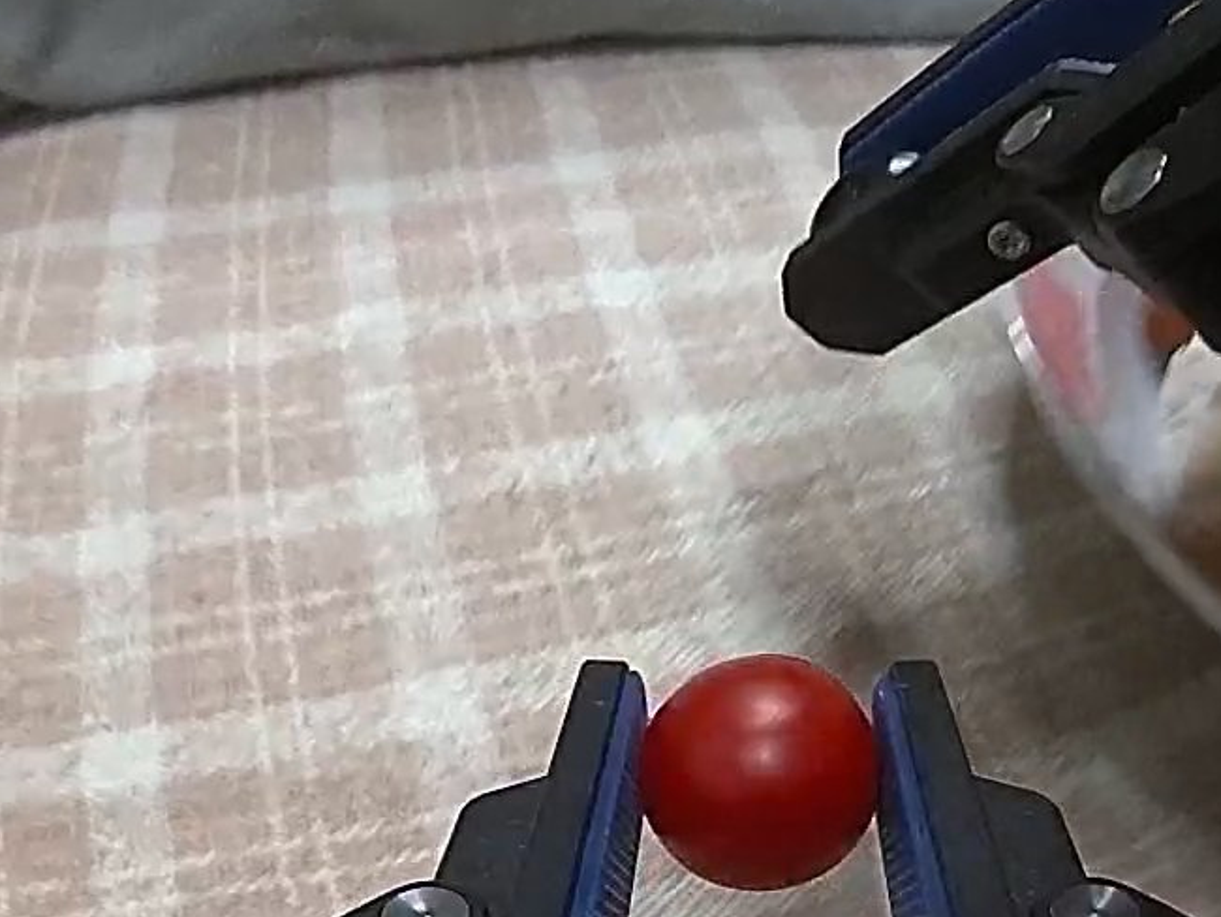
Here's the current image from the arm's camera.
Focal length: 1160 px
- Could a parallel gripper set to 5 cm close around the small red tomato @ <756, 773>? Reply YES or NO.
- YES.
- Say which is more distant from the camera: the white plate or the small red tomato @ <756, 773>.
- The white plate.
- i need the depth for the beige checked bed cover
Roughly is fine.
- Around 16 cm.
